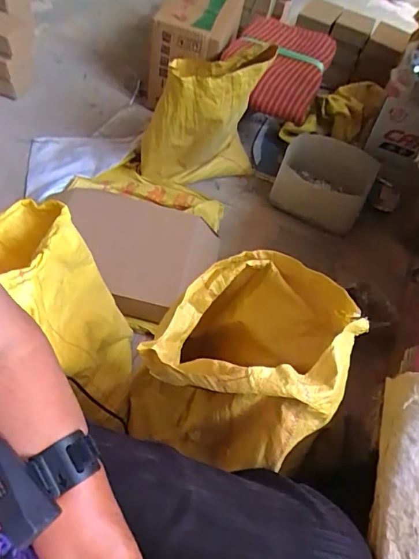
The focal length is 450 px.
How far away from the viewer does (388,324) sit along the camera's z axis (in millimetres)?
975

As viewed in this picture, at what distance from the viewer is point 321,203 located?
44.72 inches

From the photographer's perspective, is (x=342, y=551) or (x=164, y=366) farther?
(x=164, y=366)

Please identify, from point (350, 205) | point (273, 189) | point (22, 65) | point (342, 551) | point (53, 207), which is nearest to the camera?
point (342, 551)

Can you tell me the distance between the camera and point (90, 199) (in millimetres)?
1126

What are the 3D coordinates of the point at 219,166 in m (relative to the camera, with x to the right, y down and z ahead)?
(0.030, -0.342, 1.351)

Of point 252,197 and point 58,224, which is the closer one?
point 58,224

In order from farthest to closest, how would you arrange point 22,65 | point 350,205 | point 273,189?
point 22,65 → point 273,189 → point 350,205

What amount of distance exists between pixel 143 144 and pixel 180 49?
0.312m

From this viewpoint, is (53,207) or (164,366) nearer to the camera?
(164,366)

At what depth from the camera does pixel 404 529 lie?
378 millimetres

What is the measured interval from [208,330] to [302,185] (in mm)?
583

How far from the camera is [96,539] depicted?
0.336m

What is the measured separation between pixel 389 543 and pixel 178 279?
32.26 inches

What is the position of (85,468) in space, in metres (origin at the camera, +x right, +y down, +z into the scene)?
(-0.096, 0.146, 0.346)

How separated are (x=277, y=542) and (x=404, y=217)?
1.059 meters

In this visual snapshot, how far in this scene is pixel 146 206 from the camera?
1180mm

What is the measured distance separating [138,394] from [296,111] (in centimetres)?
96.6

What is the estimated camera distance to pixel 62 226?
0.683 meters

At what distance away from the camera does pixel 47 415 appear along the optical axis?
13.86 inches

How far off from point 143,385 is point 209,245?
42.2 centimetres

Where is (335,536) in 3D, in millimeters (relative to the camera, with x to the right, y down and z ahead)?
(100, 204, 356)

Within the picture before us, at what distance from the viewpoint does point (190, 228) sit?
1.122m
